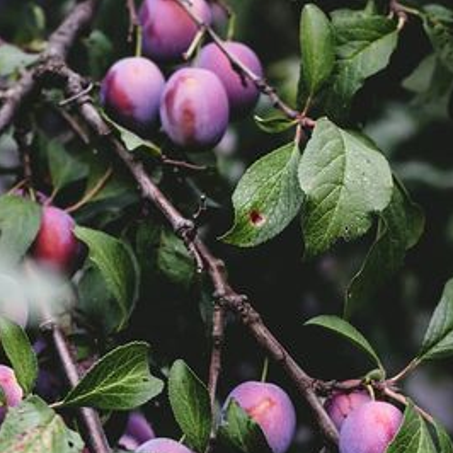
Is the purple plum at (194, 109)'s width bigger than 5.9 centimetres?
no

